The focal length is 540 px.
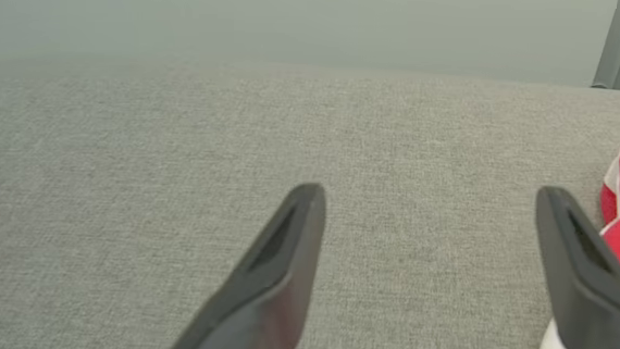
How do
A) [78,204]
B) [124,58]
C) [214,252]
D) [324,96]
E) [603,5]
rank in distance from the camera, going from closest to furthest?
[214,252], [78,204], [324,96], [124,58], [603,5]

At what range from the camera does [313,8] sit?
0.68 m

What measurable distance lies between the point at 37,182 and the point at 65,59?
0.18 meters

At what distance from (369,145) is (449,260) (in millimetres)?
97

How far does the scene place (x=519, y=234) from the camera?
0.24m

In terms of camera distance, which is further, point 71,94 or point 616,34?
point 616,34

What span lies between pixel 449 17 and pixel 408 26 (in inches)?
2.12

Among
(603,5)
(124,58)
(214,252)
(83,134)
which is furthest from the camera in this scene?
(603,5)

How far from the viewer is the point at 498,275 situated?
0.22 meters

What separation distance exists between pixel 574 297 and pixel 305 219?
0.151ft

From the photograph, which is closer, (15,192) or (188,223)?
(188,223)

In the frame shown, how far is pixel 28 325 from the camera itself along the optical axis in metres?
0.21

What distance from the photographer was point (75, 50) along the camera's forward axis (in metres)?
0.77

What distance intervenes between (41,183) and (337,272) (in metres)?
0.16

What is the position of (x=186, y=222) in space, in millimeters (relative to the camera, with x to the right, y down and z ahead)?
(-55, 22, 255)

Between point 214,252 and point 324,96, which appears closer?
point 214,252

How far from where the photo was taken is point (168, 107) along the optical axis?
0.35 meters

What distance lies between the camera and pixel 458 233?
0.24 meters

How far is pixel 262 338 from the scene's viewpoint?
0.08m

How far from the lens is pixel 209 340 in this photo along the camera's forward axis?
2.86 inches

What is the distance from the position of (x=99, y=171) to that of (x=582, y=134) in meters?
0.28

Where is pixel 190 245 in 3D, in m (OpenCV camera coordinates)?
(-0.051, 0.031, 0.243)

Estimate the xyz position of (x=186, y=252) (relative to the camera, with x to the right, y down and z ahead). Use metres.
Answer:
(-0.052, 0.033, 0.240)
